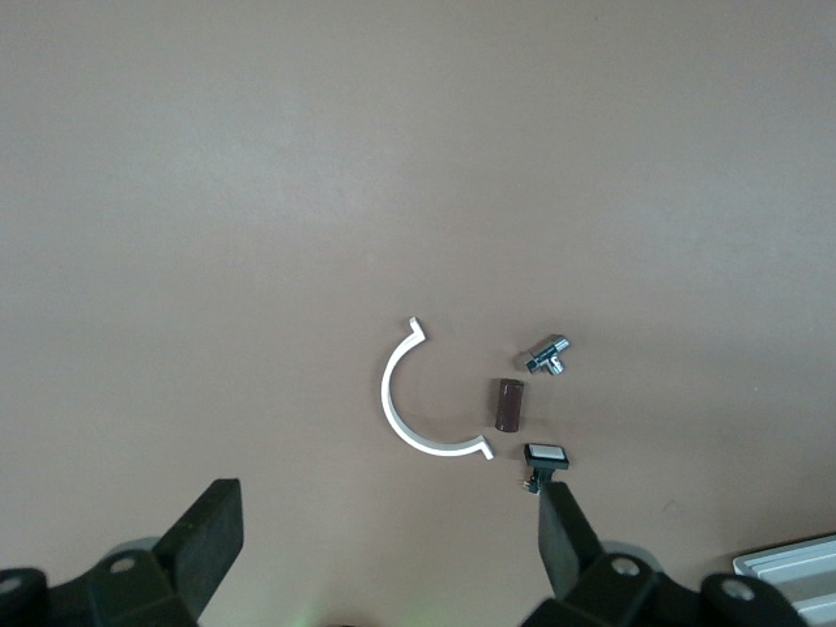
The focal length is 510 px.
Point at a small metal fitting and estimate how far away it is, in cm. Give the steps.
Location: (546, 352)
Edge pixels: (544, 368), (553, 335)
Apparent size = sqrt((553 - 544)^2 + (368 - 335)^2) = 34 px
True size: about 4.3 cm
Distance = focal length * true size / apparent size = 510 * 4.3 / 34 = 64.5 cm
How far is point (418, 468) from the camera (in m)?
0.657
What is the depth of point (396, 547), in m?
0.675
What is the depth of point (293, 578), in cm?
68.6
